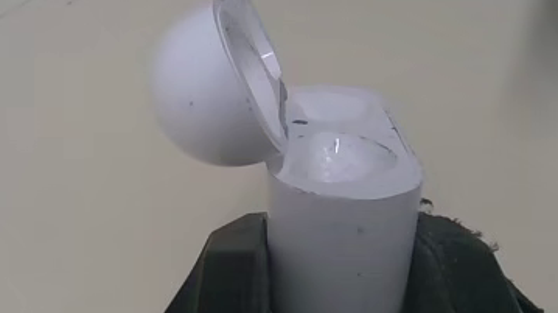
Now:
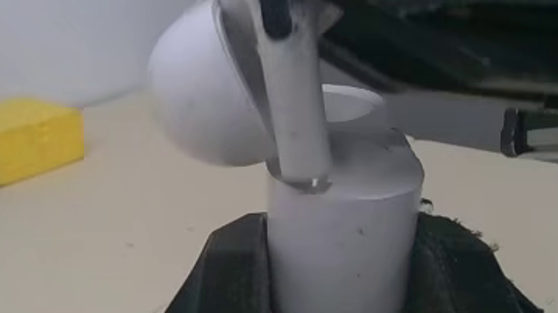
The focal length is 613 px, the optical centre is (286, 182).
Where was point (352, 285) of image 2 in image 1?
moved
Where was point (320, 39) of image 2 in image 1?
moved
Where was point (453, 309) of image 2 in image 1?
on the gripper
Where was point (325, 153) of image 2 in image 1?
moved
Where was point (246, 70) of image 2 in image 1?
moved
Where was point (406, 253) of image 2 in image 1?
on the gripper
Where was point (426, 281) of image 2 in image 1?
on the gripper
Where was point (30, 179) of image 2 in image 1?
out of view
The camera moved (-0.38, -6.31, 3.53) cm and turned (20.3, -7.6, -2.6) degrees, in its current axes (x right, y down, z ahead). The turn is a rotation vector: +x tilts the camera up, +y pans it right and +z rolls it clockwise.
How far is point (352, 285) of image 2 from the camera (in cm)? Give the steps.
Same point in image 1: it moved, so can't triangulate
Depth: about 7.7 cm
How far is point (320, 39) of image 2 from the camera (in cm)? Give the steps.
Same point in image 1: it moved, so can't triangulate
Depth: about 6.4 cm
